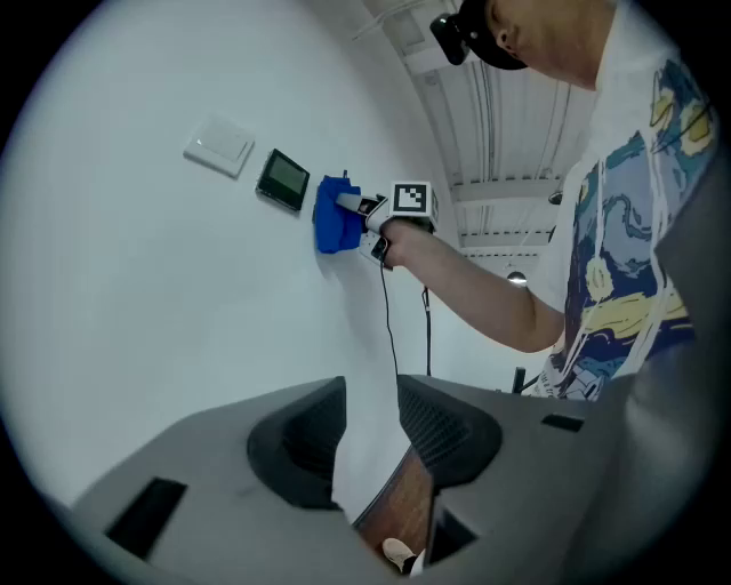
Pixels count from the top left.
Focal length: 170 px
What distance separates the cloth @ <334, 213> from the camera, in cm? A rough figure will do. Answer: 32 centimetres or so.
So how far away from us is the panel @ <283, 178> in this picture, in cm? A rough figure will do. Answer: 26 centimetres, roughly.
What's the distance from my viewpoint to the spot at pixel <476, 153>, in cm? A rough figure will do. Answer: About 126 centimetres.
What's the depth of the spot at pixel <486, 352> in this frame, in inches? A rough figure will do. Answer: Looks like 50 inches.
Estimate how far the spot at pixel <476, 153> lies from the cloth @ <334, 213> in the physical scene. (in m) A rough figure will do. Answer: Roughly 1.92 metres.
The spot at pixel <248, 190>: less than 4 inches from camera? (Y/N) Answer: N
